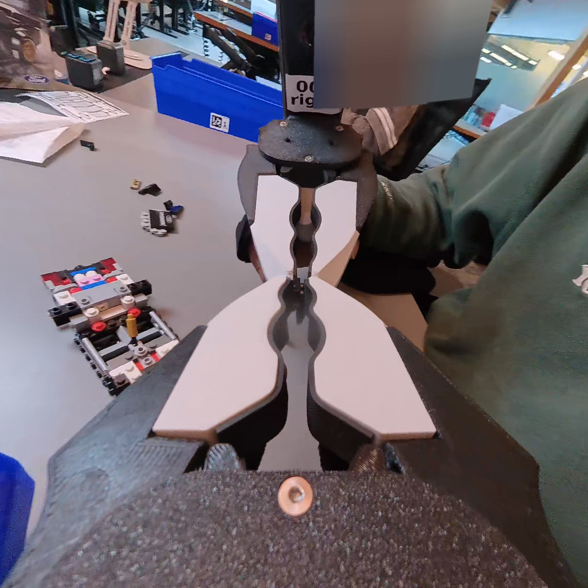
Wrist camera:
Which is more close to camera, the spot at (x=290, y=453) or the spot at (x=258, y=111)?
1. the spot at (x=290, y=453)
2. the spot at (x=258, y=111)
1. the spot at (x=290, y=453)
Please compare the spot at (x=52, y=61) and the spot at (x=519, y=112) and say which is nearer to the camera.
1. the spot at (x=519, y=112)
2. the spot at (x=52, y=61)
2. the spot at (x=52, y=61)
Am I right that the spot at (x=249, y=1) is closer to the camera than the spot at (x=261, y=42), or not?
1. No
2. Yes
1. No
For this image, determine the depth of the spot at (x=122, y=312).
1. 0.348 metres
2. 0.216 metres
2. 0.216 metres
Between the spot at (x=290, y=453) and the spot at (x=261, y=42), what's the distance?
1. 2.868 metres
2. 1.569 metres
1. 2.868 metres
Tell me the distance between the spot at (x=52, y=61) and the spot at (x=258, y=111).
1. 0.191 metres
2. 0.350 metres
2. 0.350 metres
